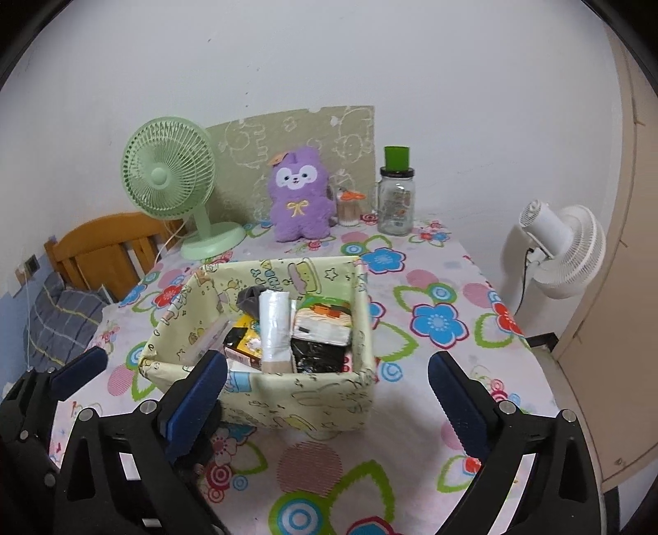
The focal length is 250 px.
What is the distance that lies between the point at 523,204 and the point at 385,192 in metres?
0.504

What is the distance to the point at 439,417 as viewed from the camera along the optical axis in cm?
20.5

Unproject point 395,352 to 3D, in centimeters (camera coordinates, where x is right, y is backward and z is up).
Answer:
(8.0, -27.9, -8.1)

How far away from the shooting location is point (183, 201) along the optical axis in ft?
1.359

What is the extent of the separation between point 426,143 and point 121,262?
3.460ft

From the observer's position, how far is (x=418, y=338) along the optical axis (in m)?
0.292

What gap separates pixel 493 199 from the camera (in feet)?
1.932

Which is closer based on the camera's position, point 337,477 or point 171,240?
point 337,477

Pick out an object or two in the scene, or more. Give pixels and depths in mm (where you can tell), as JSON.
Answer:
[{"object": "purple plush toy", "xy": [298, 194], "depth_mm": 502}, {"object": "black packet", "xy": [315, 354], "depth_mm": 225}, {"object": "pale yellow fabric basket", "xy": [296, 395], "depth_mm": 161}, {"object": "white fan", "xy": [564, 251]}, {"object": "green desk fan", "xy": [171, 177], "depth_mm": 371}, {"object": "white plastic roll", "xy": [274, 325], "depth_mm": 215}]

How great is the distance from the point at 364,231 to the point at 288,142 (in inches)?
11.23

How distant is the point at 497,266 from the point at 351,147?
604 mm

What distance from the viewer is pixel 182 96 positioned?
446mm

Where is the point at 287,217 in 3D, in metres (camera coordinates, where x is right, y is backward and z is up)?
(-0.081, -0.509, 0.135)

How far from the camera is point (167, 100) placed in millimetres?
443

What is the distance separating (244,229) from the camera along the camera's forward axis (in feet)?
2.047

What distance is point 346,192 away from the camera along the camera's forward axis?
1.777ft

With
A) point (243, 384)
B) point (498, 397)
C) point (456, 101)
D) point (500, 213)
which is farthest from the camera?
point (500, 213)

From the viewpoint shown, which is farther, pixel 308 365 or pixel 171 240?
pixel 171 240
